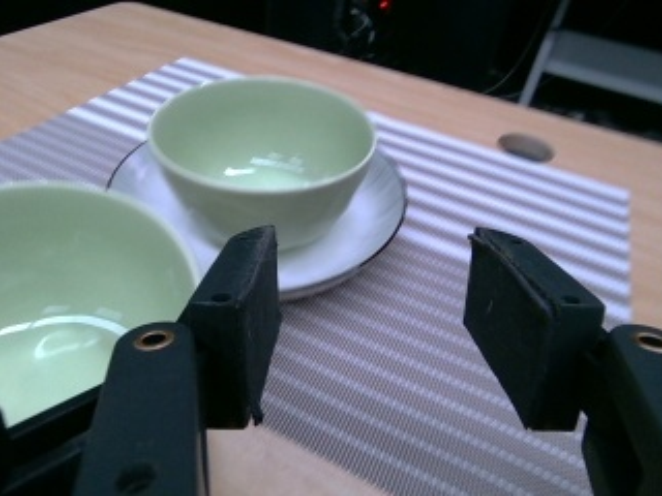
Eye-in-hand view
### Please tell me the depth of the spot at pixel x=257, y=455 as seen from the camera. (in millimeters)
190 millimeters

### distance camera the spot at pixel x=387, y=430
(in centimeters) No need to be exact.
20 centimeters

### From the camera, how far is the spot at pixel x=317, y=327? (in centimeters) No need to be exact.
24 centimeters

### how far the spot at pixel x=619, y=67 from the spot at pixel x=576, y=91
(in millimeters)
393 millimeters

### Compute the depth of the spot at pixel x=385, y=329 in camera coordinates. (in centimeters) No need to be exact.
24 centimeters

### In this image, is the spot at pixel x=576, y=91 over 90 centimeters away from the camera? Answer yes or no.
yes

